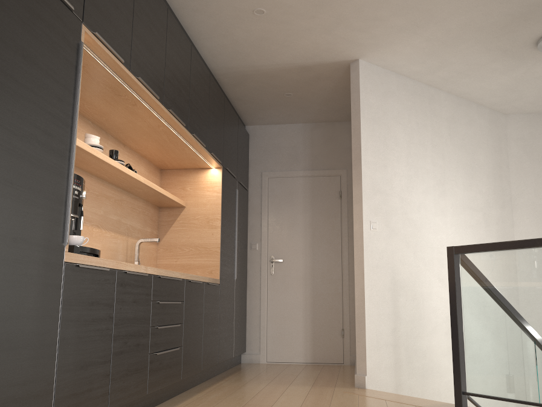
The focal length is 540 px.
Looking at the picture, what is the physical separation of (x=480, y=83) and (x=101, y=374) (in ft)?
13.8

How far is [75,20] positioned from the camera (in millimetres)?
2402

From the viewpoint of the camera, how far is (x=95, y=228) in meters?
3.78

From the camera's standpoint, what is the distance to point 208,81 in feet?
15.0

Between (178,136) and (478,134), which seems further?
(478,134)

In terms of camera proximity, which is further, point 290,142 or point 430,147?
point 290,142

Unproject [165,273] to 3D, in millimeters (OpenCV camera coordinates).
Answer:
(-678, 452, 3464)

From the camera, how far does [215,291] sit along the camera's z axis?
4647 millimetres

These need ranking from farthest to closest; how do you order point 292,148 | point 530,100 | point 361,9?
point 292,148, point 530,100, point 361,9

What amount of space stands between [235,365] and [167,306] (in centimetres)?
235

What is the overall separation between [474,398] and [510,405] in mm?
408

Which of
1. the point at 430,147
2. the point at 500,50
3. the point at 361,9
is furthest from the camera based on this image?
the point at 430,147

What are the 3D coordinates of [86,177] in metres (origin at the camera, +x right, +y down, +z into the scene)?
(-1.26, -0.18, 3.66)

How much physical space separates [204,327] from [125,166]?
1.41 meters

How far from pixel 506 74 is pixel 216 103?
2645 millimetres

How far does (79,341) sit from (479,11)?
11.1ft

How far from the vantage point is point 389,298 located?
437 cm

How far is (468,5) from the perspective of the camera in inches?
147

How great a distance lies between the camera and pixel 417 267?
463cm

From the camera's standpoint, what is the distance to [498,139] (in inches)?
225

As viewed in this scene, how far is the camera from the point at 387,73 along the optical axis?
478 centimetres

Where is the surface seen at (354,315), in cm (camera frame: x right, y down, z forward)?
(90, 120, 575)

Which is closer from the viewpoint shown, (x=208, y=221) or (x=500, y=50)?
(x=500, y=50)
